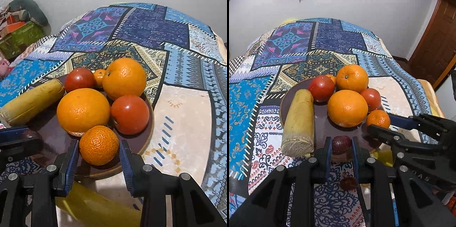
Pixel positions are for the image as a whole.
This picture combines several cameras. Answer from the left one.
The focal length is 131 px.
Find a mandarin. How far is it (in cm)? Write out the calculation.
Location: (99, 145)
Endpoints: (84, 160), (113, 131)
Apparent size = √((113 - 84)² + (160 - 131)²) = 41 px
Real size ≈ 3.6 cm
Depth = focal length × real size / apparent size = 131 × 3.6 / 41 = 11.5 cm
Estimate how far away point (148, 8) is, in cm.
36.4
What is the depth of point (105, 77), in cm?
18.0
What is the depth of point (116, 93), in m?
0.166
